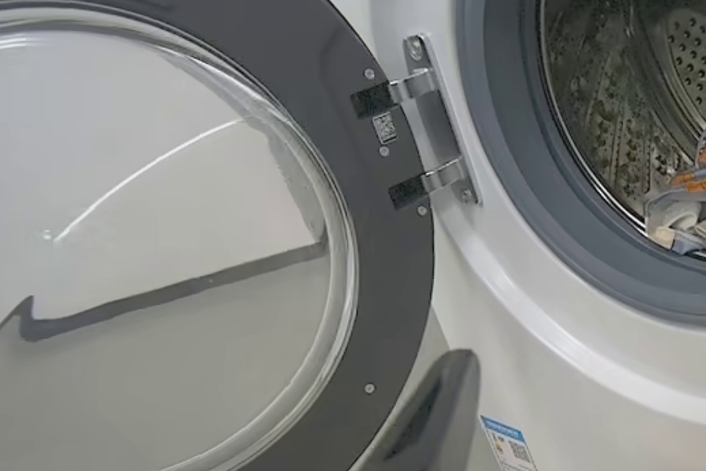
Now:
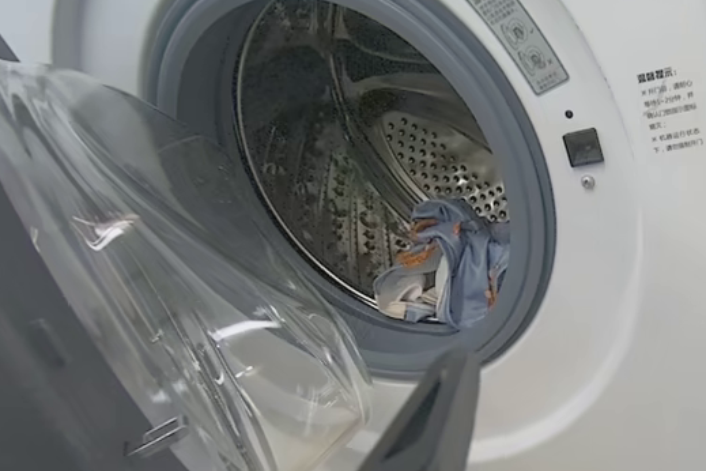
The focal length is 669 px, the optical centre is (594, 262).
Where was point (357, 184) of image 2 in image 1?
[628, 87]
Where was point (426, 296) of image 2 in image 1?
[700, 227]
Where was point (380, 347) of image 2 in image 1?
[636, 274]
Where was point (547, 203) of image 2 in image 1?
out of view
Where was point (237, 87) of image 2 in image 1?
out of view
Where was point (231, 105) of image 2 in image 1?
out of view
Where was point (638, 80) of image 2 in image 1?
out of view
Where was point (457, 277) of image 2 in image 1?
out of view
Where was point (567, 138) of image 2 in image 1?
out of view
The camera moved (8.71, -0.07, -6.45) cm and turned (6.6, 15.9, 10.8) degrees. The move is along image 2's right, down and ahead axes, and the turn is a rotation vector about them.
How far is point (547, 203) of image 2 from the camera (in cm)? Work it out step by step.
In image 1: out of view, so can't triangulate
Depth ≈ 43.6 cm
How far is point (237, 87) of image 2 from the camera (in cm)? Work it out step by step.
In image 1: out of view, so can't triangulate
Depth ≈ 52.3 cm
